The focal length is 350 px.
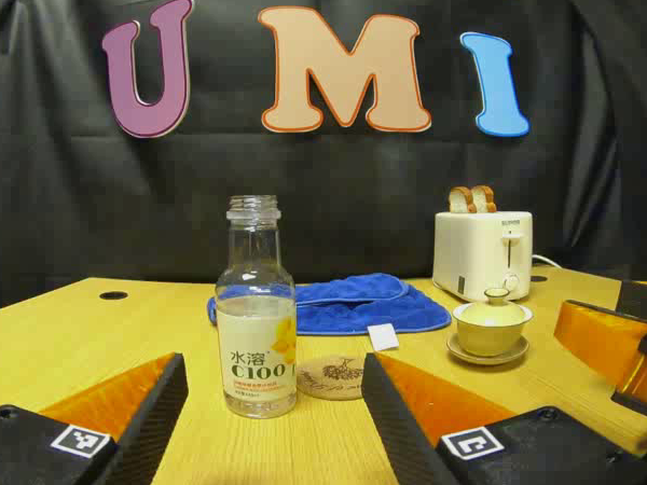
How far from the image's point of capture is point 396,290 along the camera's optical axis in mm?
548

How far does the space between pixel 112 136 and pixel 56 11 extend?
44.6 cm

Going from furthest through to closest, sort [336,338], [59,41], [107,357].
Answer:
[59,41], [336,338], [107,357]

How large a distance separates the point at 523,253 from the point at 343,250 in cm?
34.2

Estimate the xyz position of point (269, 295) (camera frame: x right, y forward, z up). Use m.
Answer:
(-0.035, 0.223, -0.040)

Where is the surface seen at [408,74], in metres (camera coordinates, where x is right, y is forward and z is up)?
(0.183, 0.606, 0.375)

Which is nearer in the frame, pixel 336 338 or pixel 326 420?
pixel 326 420

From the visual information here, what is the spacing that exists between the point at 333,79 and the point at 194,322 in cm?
53.5

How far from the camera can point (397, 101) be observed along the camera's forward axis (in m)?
0.614

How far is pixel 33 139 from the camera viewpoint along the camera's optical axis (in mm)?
509

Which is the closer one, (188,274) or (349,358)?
(349,358)

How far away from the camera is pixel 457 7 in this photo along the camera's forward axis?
606 mm

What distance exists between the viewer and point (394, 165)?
0.648m

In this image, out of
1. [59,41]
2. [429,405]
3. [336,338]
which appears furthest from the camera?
[59,41]

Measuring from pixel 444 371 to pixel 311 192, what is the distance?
0.439 metres

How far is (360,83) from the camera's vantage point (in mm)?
591

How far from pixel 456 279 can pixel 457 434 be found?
523 millimetres

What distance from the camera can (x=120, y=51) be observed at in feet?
1.625

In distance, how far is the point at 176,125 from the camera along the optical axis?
525 millimetres

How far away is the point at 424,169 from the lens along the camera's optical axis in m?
0.661

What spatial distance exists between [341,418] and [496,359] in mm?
169

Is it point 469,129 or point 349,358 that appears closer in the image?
point 349,358

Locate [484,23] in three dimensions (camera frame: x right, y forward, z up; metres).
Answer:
(0.432, 0.625, 0.593)
